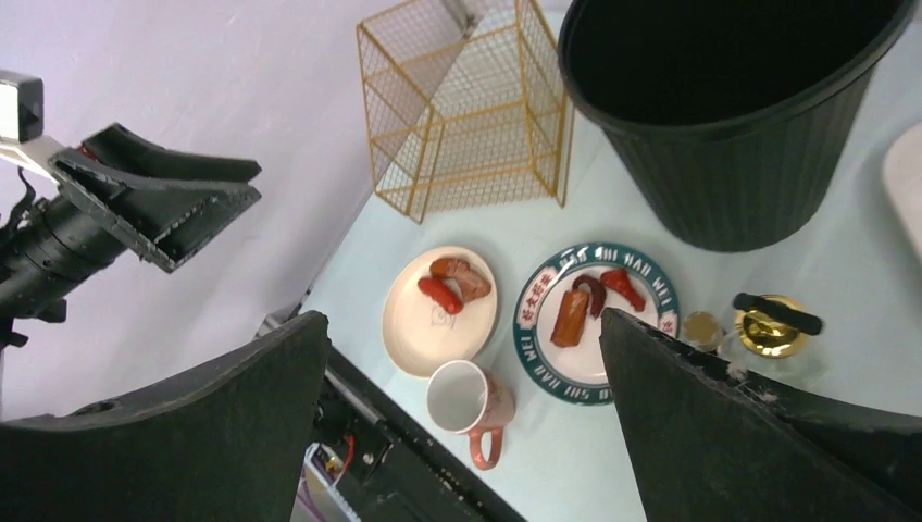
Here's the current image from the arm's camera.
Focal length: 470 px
Please estimate the fingertips' distance from the plate at <564, 370>. In m, please.
0.447 m
Left/right offset of the mug with respect to the end effector (m)?
right: 0.005 m
tcp to the mug along the approach axis, how far
In m, please.
0.140 m
